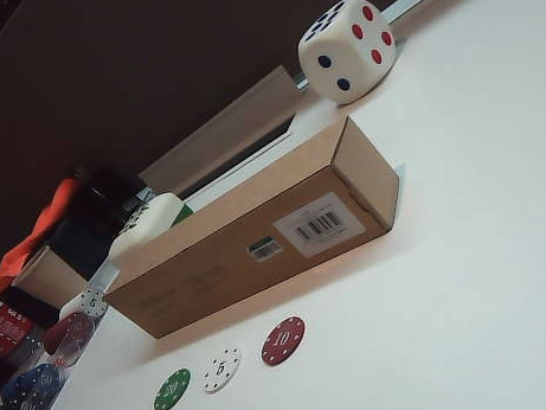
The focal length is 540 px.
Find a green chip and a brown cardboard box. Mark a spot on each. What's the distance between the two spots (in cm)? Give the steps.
Green chip: at (177, 384), depth ~ 44.0 cm
Brown cardboard box: at (323, 198), depth ~ 37.1 cm
Difference across the image ~ 18.9 cm
Depth difference = 44.0 - 37.1 = 6.9 cm
Straight-line distance = sqrt(difference across the image**2 + depth difference**2) = sqrt(18.9**2 + 6.9**2) = 20.1 cm
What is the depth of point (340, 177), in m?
0.356
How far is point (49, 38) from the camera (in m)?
0.822
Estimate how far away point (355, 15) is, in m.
0.575
